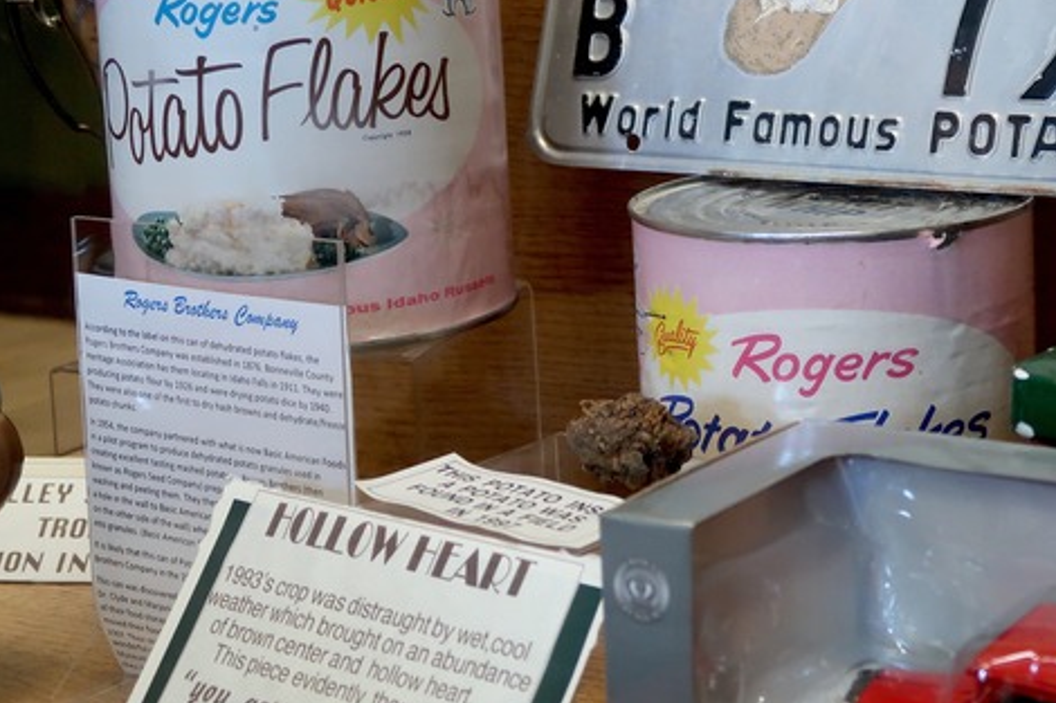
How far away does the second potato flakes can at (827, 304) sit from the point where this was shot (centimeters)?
~109.9cm.

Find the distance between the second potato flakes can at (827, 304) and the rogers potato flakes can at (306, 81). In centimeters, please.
~22.8cm.

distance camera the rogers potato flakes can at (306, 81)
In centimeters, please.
~114.7cm.

